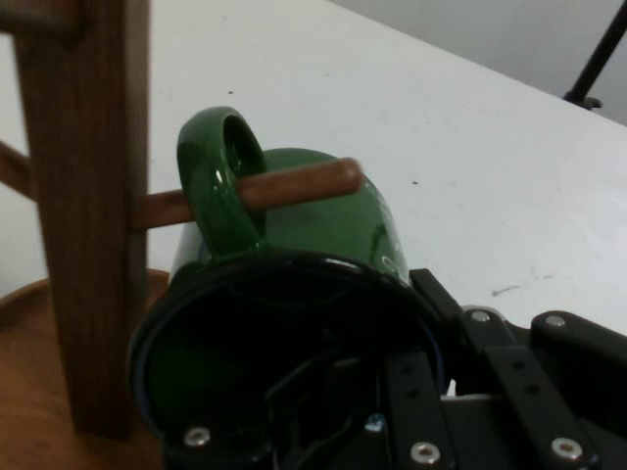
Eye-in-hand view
camera depth of the spot at pixel (99,288) - 17 cm.
shallower of the spot at pixel (339,23) and the spot at pixel (58,20) - The spot at pixel (58,20).
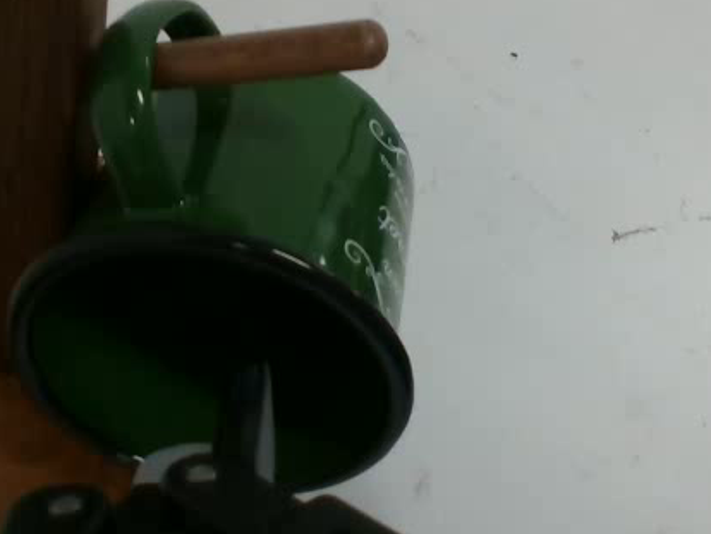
camera depth of the spot at pixel (380,196) - 24 cm.
